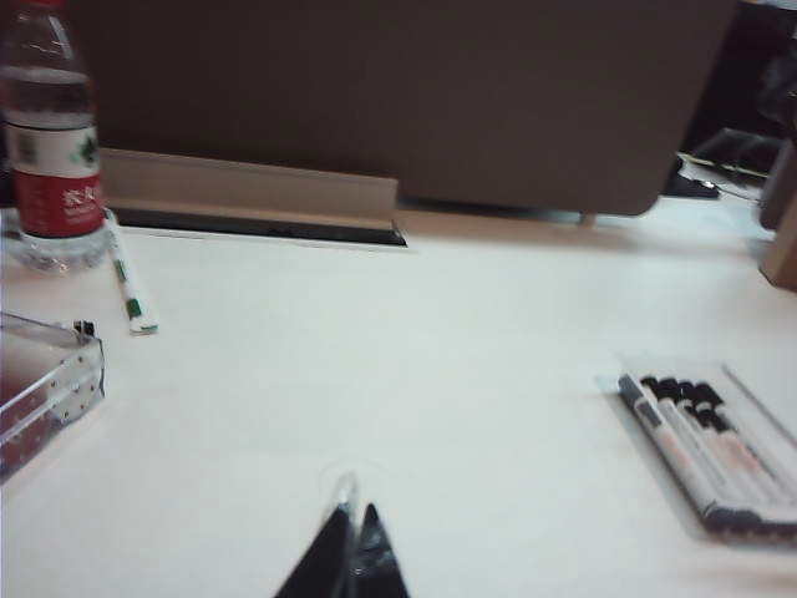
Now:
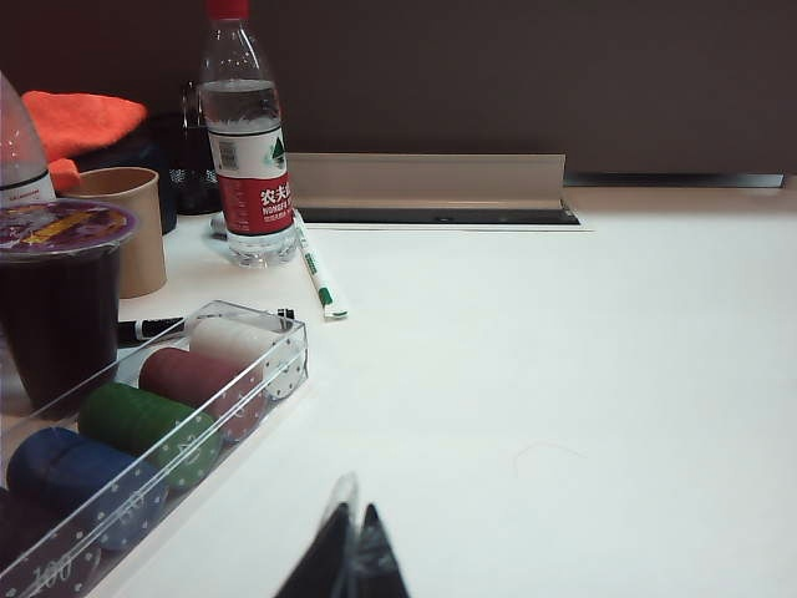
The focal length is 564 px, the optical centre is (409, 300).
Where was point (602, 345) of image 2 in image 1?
[413, 363]
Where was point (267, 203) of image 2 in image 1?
[70, 204]
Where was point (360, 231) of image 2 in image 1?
[183, 238]
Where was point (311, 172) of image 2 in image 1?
[132, 172]
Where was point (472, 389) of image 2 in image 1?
[285, 407]
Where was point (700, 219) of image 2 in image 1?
[510, 249]
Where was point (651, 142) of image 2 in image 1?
[473, 175]
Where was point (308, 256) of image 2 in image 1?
[117, 262]
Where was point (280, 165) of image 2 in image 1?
[90, 164]
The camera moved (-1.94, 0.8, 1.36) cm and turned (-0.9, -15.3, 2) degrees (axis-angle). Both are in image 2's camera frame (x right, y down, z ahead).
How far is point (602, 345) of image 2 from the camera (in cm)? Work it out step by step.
Same point in image 1: (413, 363)
Lens distortion: small
Corrected for the turn = (413, 363) rotated by (0.9, 15.3, -2) degrees = (570, 353)
Disparity in x = 570 - 602 = -32 px
Pixels from centre = 570 - 409 = 161 px
Depth = (focal length * move right - pixels from centre * move ahead) / disparity = (564 * (-1.94) - 161 * 1.36) / (-32) = (-1094.16 - 218.96) / (-32) = -1313.12 / (-32) = 41.0 cm
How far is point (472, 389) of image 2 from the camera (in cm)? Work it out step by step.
Same point in image 1: (285, 407)
Lens distortion: small
Corrected for the turn = (285, 407) rotated by (0.9, 15.3, -2) degrees = (441, 397)
Disparity in x = 441 - 472 = -31 px
Pixels from centre = 441 - 409 = 32 px
Depth = (focal length * move right - pixels from centre * move ahead) / disparity = (564 * (-1.94) - 32 * 1.36) / (-31) = (-1094.16 - 43.52) / (-31) = -1137.68 / (-31) = 36.7 cm
